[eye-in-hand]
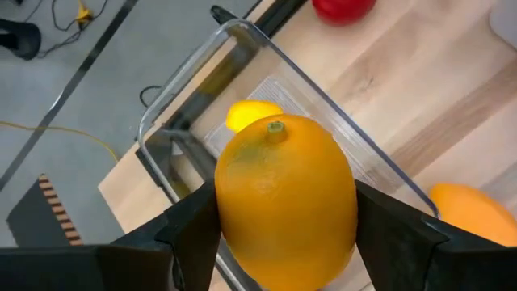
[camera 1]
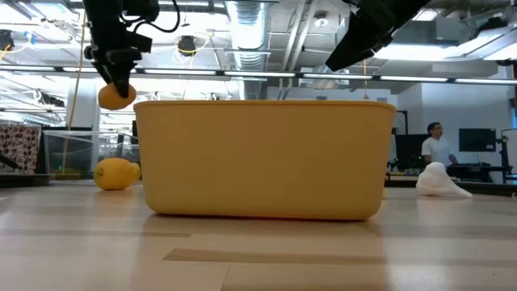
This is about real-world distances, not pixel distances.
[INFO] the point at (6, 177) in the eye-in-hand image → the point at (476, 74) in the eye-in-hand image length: 2.6 metres
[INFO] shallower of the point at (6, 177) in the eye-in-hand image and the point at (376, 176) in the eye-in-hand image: The point at (376, 176) in the eye-in-hand image
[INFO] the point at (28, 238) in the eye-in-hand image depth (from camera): 1.7 metres
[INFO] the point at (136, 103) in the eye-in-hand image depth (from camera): 1.5 metres
